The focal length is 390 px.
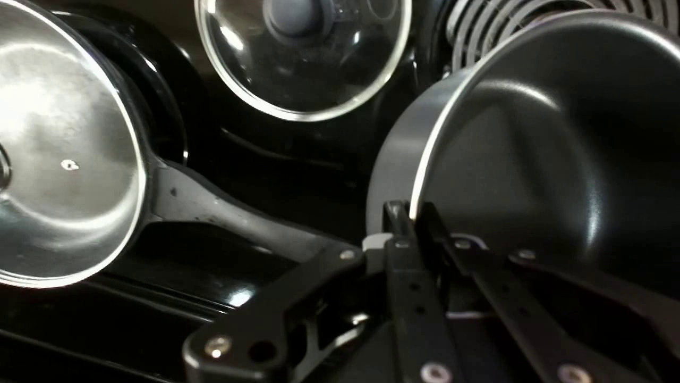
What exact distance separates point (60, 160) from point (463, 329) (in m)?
0.462

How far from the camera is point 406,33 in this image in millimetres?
351

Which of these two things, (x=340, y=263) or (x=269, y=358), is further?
(x=340, y=263)

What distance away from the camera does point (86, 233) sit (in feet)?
1.419

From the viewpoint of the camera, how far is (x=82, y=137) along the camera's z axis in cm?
40.3

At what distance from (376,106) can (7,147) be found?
38.1 centimetres

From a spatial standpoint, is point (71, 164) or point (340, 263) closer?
point (340, 263)

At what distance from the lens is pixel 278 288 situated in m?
0.105

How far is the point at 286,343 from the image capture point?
0.284 feet

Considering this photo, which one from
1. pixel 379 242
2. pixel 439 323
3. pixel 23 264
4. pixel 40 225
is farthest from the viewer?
pixel 40 225

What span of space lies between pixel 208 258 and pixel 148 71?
8.38 inches

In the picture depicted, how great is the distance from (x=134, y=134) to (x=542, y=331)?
330 millimetres

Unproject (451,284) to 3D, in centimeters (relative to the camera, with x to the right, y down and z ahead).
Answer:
(3.4, 2.8, 12.0)

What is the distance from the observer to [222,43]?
37.0cm

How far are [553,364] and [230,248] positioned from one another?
0.416 metres

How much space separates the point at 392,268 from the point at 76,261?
408 millimetres

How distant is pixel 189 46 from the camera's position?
14.81 inches

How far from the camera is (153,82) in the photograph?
14.89 inches

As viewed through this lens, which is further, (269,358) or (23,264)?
(23,264)

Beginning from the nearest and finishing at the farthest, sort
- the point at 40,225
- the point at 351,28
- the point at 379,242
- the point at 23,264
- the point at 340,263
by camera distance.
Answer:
the point at 340,263, the point at 379,242, the point at 351,28, the point at 23,264, the point at 40,225

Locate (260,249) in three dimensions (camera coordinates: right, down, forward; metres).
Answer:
(-0.094, 0.066, 0.447)

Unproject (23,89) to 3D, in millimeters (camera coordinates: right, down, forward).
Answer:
(-310, -101, 380)

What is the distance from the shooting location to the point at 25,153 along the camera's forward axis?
1.337 feet
